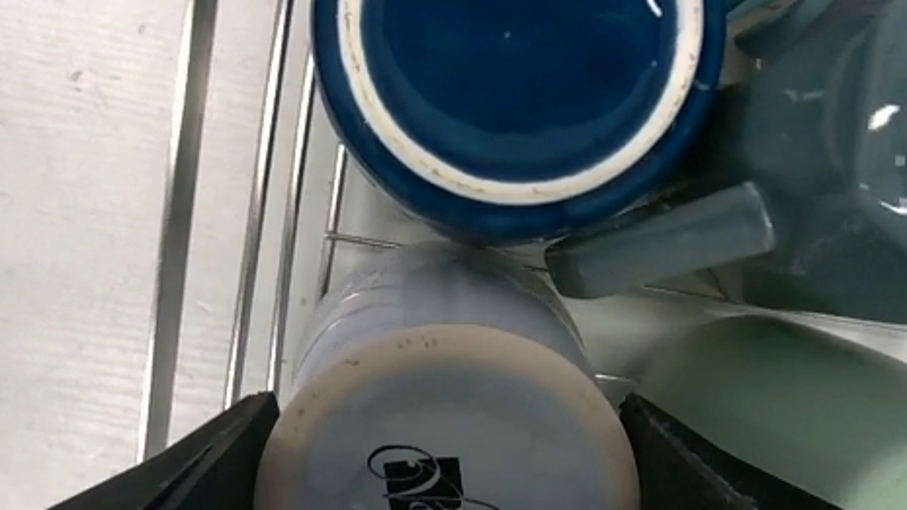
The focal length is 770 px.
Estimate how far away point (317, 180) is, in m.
0.259
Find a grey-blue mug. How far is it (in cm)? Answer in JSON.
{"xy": [874, 180], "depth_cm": 12.3}
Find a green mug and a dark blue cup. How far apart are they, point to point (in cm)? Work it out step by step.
Green mug: pixel (821, 411), depth ≈ 15.1 cm
Dark blue cup: pixel (518, 4), depth ≈ 14.7 cm
Gap in the image plane ≈ 9.9 cm
Depth gap = 15.1 - 14.7 = 0.4 cm
Distance = sqrt(gap in the image plane^2 + depth gap^2) = sqrt(9.9^2 + 0.4^2) = 9.9 cm
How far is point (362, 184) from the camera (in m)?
0.259
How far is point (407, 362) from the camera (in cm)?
11.9
